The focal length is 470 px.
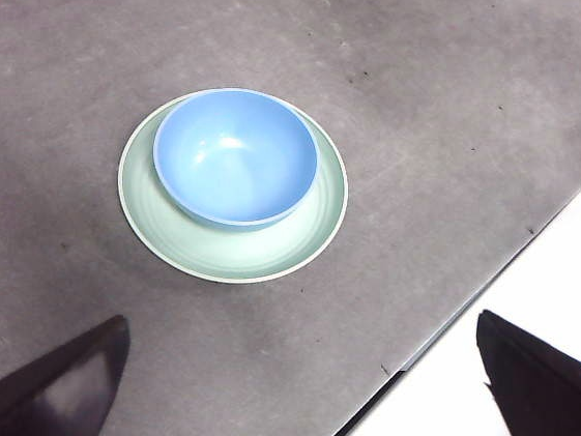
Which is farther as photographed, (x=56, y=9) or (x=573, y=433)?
(x=56, y=9)

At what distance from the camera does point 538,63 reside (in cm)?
59.9

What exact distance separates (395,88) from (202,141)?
23.6cm

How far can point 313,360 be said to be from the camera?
1.244 feet

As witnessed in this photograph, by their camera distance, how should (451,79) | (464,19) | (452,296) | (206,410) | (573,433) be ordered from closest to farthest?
(573,433), (206,410), (452,296), (451,79), (464,19)

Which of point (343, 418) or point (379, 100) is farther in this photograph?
point (379, 100)

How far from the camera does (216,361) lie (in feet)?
1.203

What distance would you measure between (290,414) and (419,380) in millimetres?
111

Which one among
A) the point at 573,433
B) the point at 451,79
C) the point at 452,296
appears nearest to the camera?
the point at 573,433

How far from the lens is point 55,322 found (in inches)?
14.22

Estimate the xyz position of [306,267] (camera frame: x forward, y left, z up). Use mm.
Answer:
(416, -14, -44)

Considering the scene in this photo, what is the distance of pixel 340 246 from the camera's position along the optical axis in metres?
0.431

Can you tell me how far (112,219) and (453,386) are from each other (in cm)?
31.8

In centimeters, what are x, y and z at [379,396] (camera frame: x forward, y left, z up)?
(37.6, -7.1, -14.2)

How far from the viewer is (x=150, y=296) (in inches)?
15.03

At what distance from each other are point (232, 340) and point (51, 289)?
0.145 m

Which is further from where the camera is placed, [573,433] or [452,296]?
[452,296]

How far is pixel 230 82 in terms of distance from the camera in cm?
49.8

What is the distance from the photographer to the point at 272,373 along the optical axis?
0.370 metres

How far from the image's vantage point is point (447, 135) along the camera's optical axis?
0.515 meters

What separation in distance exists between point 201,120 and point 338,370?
0.249m

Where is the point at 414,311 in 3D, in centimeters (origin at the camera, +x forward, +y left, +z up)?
(41.3, -11.0, -8.2)

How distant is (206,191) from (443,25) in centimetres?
39.4
